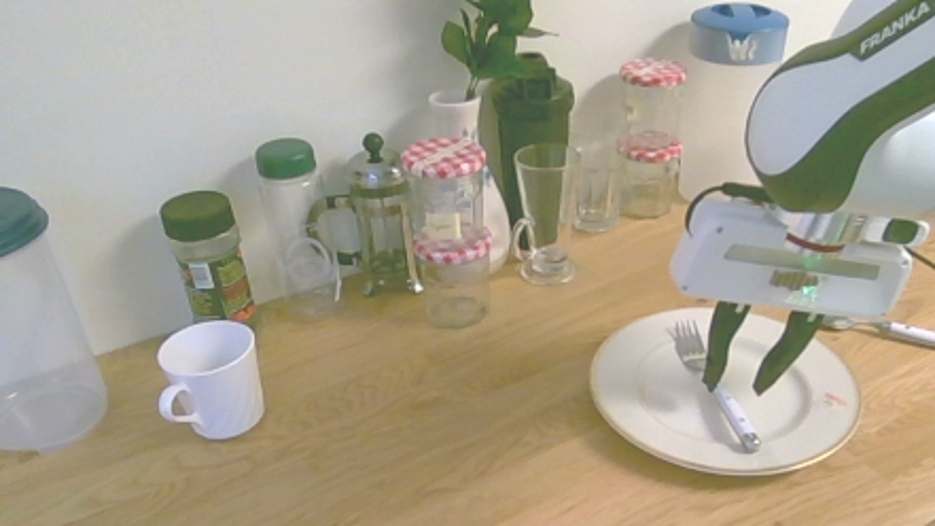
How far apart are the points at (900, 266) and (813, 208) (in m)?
0.21
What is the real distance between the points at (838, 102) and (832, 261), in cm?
23.4
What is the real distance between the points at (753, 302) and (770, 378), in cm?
9.3
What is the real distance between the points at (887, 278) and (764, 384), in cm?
13.9
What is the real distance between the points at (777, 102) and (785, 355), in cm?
28.9
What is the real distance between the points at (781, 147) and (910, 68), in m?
0.09
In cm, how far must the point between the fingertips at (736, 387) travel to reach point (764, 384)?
2.5
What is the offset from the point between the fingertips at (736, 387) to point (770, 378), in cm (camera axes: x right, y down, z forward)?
2.7, -0.8, -1.6
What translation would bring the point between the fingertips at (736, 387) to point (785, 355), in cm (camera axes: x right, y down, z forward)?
3.6, -2.9, -3.0
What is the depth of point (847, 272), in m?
0.69
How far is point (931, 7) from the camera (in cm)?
41.5
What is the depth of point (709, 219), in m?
0.65
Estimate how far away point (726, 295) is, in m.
0.68
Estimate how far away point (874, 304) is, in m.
0.70
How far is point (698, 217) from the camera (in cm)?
65.4
